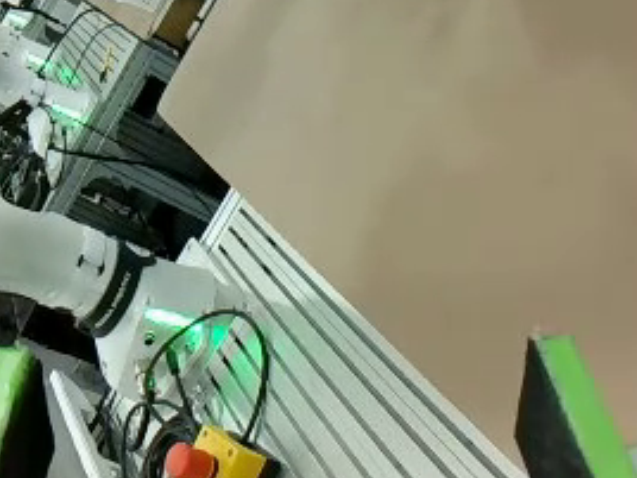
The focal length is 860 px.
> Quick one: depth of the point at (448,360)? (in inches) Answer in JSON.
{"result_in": 21.5}
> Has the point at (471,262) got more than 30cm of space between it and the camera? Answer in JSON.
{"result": true}
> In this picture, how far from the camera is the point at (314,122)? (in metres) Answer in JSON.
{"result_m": 0.818}
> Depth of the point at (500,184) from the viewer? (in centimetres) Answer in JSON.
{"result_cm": 57.4}
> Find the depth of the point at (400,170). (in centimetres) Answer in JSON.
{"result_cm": 67.4}
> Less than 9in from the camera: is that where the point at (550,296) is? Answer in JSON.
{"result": false}
